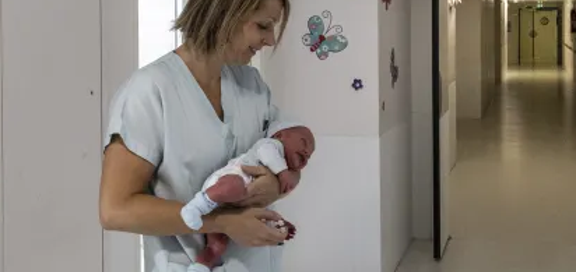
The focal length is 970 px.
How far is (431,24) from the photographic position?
6.45m

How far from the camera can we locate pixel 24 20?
2573 mm

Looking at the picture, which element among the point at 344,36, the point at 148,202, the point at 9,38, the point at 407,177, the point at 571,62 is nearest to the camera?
the point at 148,202

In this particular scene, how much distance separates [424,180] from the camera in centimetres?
670

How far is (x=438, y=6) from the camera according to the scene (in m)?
5.95

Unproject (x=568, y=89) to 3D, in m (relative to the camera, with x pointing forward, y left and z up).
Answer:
(21.31, -5.91, 0.99)

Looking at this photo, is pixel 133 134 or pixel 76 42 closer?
pixel 133 134

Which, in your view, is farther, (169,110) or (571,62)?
(571,62)

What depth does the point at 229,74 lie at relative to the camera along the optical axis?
6.84 feet

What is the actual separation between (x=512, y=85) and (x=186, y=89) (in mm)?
21472

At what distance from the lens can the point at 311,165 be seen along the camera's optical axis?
17.9 feet

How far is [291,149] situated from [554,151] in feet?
32.6

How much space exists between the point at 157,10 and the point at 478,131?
8.80m

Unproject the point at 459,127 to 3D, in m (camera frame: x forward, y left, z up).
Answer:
(14.06, -2.40, 0.12)

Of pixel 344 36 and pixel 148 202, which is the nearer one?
pixel 148 202

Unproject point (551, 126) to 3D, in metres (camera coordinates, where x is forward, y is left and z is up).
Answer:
(14.12, -3.68, 0.14)

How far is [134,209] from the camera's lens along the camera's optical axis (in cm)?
178

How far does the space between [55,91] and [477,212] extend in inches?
219

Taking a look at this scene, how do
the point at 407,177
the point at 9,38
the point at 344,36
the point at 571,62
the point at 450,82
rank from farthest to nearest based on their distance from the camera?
1. the point at 571,62
2. the point at 450,82
3. the point at 407,177
4. the point at 344,36
5. the point at 9,38

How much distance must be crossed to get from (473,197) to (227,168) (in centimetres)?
693

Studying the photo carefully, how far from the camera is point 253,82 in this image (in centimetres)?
214

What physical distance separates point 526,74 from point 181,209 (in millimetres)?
26894

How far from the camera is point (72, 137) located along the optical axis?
289cm
